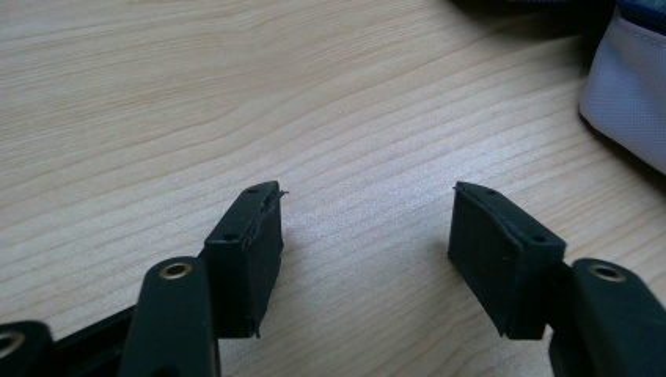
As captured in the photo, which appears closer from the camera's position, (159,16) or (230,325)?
(230,325)

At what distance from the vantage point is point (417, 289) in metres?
0.101

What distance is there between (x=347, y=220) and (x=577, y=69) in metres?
0.127

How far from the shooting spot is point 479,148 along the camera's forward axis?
12.8cm

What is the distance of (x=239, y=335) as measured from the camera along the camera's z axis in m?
0.071

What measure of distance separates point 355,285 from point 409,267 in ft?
0.057

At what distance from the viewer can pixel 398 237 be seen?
0.360 ft

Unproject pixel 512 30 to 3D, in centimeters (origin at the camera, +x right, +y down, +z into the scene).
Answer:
(8.7, -7.7, 16.4)

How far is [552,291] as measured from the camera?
6.5cm

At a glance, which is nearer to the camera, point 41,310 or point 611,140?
point 41,310

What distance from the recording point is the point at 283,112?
0.451ft

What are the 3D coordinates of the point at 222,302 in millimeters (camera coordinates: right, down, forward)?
(-23, 23, 69)

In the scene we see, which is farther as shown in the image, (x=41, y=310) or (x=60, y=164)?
(x=60, y=164)

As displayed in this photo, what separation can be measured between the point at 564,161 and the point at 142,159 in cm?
15.6

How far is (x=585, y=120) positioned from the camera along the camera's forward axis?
5.32 inches

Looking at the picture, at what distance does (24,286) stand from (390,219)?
0.373ft

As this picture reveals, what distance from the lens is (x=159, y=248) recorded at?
0.108 metres

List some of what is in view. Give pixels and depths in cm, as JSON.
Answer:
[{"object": "case", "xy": [627, 87], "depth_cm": 11.9}]
